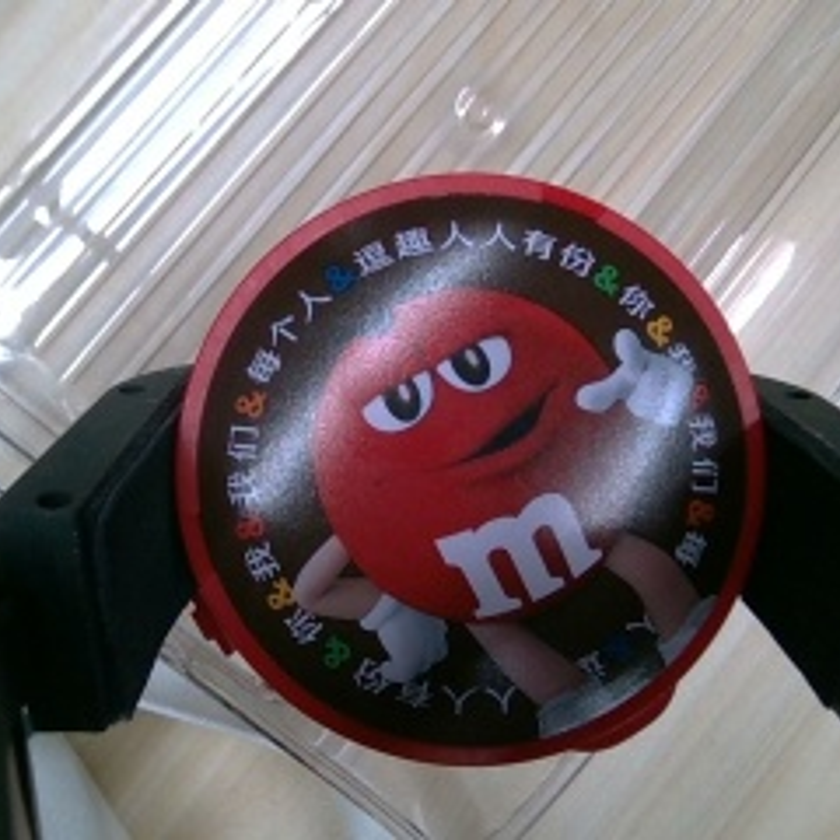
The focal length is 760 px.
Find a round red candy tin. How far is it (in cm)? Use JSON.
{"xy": [470, 477], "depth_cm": 8.4}
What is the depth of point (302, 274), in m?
0.08
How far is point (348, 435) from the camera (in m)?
0.08
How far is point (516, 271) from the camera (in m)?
0.08
